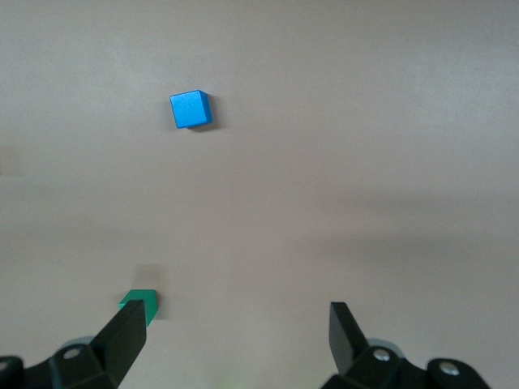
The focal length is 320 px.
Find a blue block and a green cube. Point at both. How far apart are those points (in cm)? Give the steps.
Blue block: pixel (191, 109), depth ≈ 47.5 cm
Green cube: pixel (150, 301), depth ≈ 58.5 cm
Gap in the image plane ≈ 34.5 cm
Depth gap = 58.5 − 47.5 = 11.0 cm
Distance = √(gap in the image plane² + depth gap²) = √(34.5² + 11.0²) = 36.2 cm
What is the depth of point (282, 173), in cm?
54.4
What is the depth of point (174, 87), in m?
0.516
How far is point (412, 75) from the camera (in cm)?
50.1
